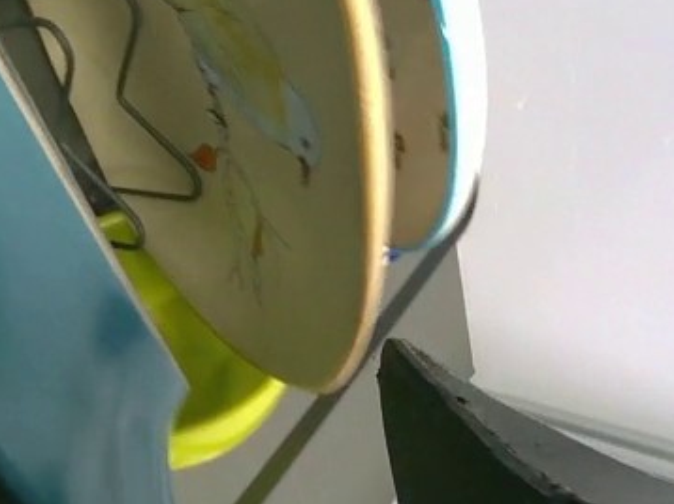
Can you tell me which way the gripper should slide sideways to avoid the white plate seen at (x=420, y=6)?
left
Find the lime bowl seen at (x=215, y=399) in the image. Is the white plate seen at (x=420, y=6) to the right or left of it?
right
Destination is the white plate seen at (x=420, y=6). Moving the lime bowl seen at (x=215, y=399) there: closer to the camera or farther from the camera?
closer
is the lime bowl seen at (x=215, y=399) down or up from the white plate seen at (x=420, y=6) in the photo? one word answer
down
